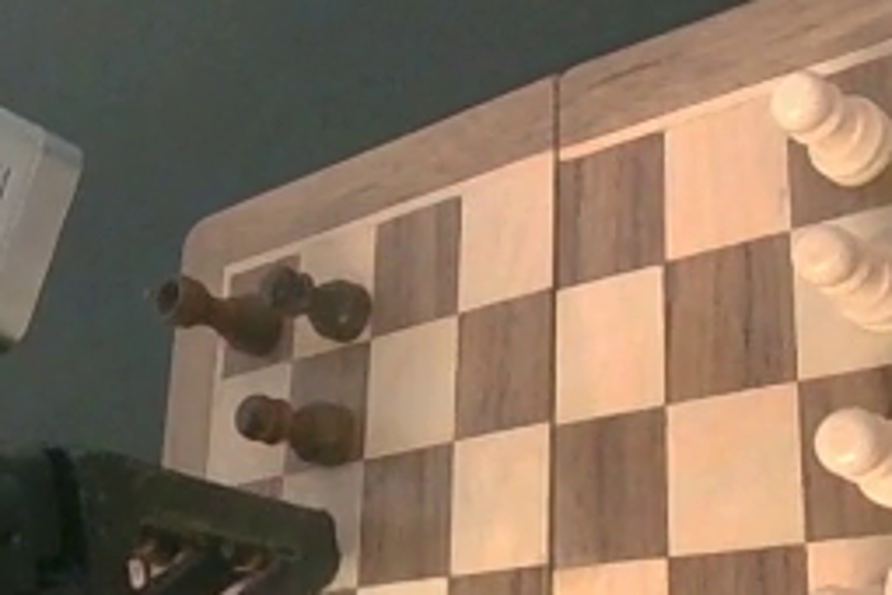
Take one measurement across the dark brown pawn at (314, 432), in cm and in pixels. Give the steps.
Real span ≈ 3.0 cm
Edges: (235, 424), (360, 438)
Span in the image = √((360 - 235)² + (438 - 424)²) = 126 px
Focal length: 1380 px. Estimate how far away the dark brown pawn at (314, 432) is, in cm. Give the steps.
Depth = focal length · real span / span in the image = 1380 · 3.0 / 126 = 32.9 cm
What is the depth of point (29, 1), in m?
0.588
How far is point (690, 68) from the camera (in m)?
0.294
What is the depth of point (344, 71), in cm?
41.8
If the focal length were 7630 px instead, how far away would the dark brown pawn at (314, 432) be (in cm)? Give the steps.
Depth = focal length · real span / span in the image = 7630 · 3.0 / 126 = 181.7 cm
